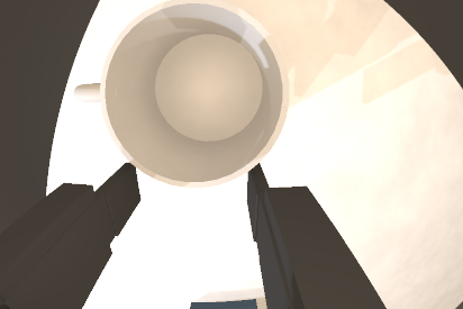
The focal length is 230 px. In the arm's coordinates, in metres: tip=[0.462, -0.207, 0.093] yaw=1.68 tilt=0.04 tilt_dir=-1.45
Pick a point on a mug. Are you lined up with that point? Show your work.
Mug: at (192, 92)
Going straight down, the gripper lands at: (205, 148)
Error right in the image ~ -0.007 m
Error up in the image ~ 0.044 m
Image right, in the arm's axes = (cos(yaw), sin(yaw)) = (cos(1.68), sin(1.68)) = (-0.109, 0.994)
Image up, in the arm's axes = (-sin(yaw), cos(yaw)) = (-0.994, -0.109)
Move = error right * image right + error up * image up = -0.007 * (-0.109, 0.994) + 0.044 * (-0.994, -0.109) = (-0.043, -0.012) m
Target = tip + move = (0.462, -0.207) + (-0.043, -0.012) = (0.419, -0.219) m
Distance to move = sqrt((-0.043)**2 + (-0.012)**2) = 0.045 m
Lined up (within 0.02 m)? 0.045 >= 0.02, so no
